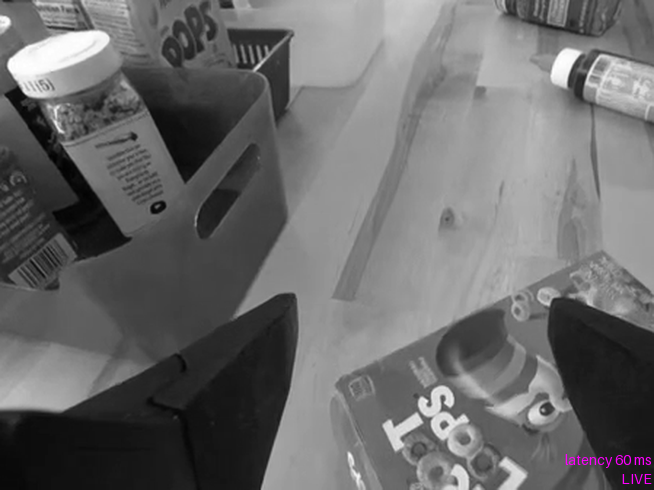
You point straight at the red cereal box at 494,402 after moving 2.6 centimeters right and 4.9 centimeters down.
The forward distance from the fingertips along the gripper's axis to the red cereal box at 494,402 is 2.8 centimeters.
